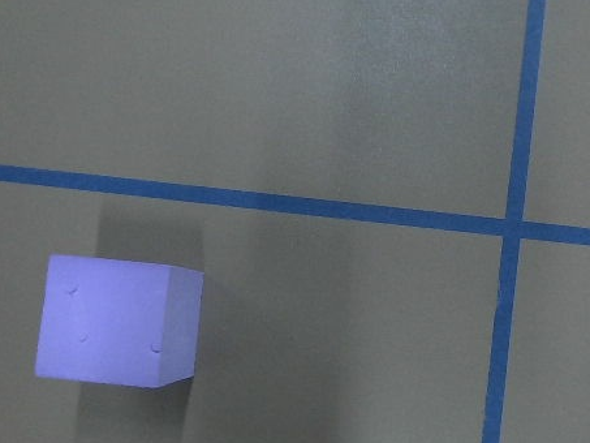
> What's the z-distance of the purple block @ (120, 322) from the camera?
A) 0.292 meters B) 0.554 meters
A
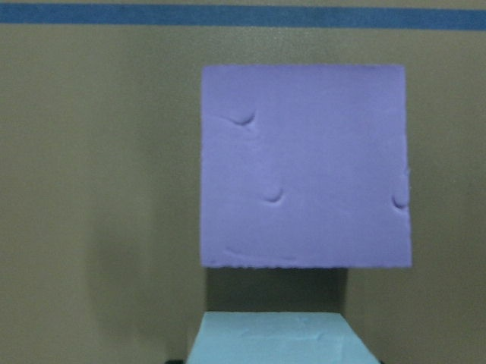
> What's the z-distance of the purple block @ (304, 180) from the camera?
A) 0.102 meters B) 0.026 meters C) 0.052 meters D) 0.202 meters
A
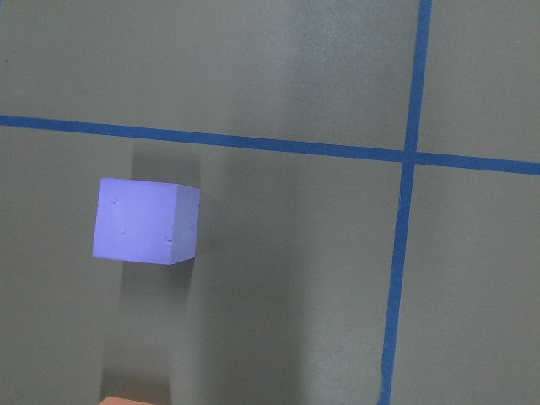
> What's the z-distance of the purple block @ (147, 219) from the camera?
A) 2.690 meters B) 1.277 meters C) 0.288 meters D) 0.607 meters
C
